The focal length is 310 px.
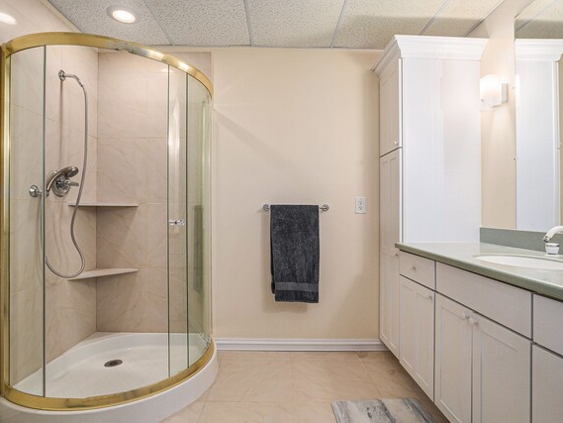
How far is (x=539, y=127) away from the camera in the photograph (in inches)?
61.6

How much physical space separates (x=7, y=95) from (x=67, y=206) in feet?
2.07

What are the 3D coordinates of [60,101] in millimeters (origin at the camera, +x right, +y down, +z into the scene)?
(-1237, -615, 1684)

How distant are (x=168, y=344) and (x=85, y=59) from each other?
168 centimetres

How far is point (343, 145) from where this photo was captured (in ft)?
7.40

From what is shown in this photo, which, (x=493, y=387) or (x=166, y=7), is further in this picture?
(x=166, y=7)

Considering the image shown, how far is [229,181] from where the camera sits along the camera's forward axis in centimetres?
223

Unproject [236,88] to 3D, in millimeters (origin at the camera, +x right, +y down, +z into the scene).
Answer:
(-328, -901, 2236)

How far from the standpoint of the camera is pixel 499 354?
103 cm

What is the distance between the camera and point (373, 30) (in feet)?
6.66

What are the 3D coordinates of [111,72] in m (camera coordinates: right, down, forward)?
(-1.02, -0.83, 1.80)

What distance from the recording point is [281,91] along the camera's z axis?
2.25 metres

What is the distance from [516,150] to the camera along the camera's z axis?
1694mm

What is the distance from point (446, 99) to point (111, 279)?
2.45 m

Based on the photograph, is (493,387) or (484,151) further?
(484,151)

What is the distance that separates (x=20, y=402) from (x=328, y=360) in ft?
5.56

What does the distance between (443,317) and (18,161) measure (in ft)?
6.94

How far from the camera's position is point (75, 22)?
190 centimetres

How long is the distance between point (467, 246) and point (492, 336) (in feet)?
2.53

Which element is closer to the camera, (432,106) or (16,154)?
(16,154)

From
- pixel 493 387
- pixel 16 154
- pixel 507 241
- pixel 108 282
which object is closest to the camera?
pixel 493 387

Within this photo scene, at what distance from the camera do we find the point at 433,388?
4.64ft

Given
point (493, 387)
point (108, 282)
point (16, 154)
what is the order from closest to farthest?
point (493, 387)
point (16, 154)
point (108, 282)
